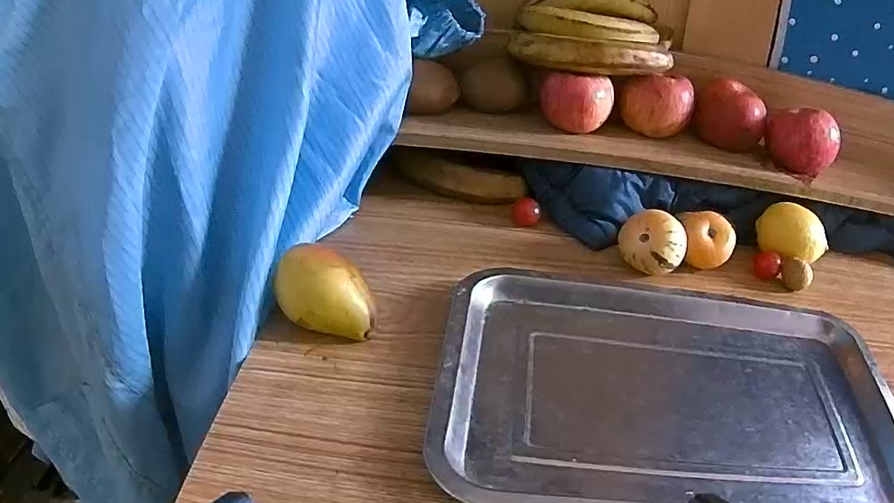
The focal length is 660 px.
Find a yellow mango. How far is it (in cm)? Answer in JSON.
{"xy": [323, 292], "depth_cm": 39.2}
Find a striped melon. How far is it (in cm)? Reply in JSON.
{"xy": [652, 240], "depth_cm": 47.8}
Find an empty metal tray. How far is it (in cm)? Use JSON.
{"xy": [670, 488], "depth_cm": 33.8}
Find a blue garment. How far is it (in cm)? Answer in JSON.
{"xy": [136, 78], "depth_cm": 29.8}
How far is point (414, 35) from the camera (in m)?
0.523
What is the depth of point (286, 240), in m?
0.435
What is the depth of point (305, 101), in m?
0.381
